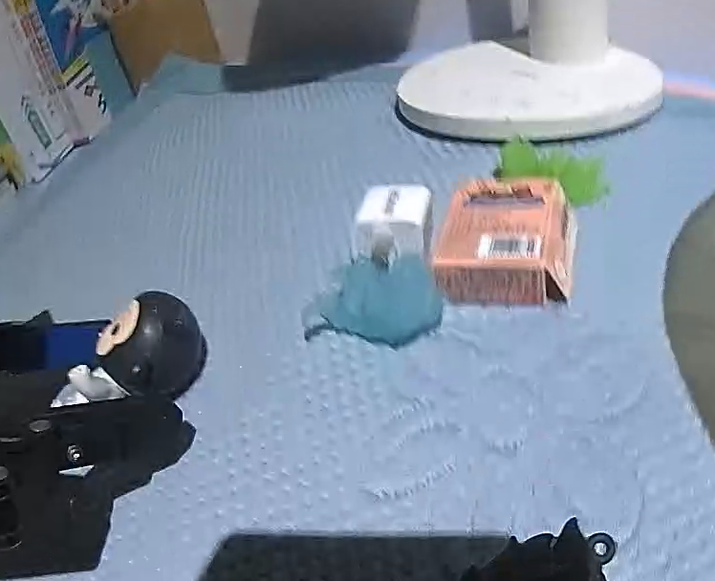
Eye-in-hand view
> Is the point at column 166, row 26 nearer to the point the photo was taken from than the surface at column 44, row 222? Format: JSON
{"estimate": false}
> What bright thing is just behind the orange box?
A bright green object
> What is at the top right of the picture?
A round white stand base
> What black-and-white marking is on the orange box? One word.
Barcode
